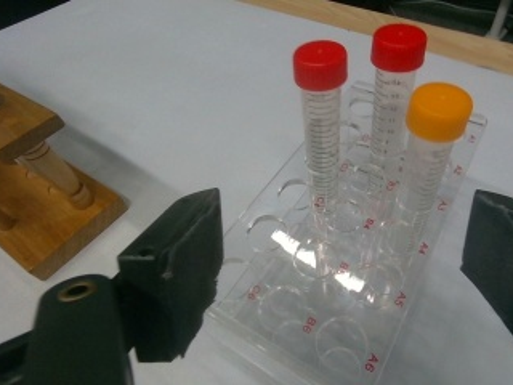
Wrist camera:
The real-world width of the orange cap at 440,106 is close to 19 millimeters.
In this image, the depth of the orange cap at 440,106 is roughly 115 millimeters.
